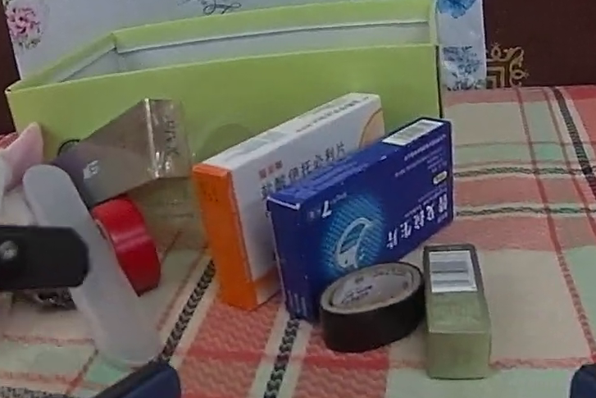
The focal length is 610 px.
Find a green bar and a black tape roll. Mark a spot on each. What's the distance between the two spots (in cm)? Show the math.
Green bar: pixel (457, 314), depth ≈ 21.6 cm
Black tape roll: pixel (371, 305), depth ≈ 23.2 cm
Difference in the image plane ≈ 3.1 cm
Depth difference = 23.2 − 21.6 = 1.6 cm
Distance = √(difference in the image plane² + depth difference²) = √(3.1² + 1.6²) = 3.5 cm
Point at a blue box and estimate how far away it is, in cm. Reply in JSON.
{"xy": [362, 221], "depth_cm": 26.4}
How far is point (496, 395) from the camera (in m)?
0.207
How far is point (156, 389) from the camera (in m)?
0.114
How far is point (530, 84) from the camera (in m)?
0.535
